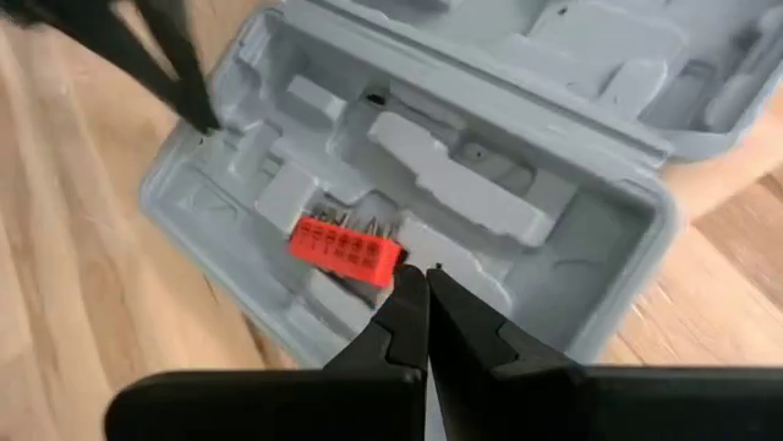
How broad is the red bit holder? Answer in inches.
0.7 in

